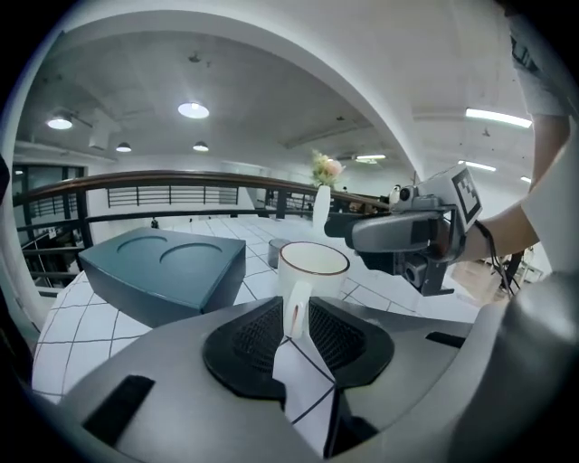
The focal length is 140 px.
depth at pixel 211,288 ... 106 mm
pixel 232,148 distance from pixel 397,170 ... 6868 mm
pixel 218,225 depth value ... 503 mm
pixel 258,283 range from camera ... 221 mm
pixel 231,242 distance from viewpoint ... 205 mm
pixel 232,148 distance to camera ... 4893 mm
pixel 397,170 distance to camera ... 4644 mm
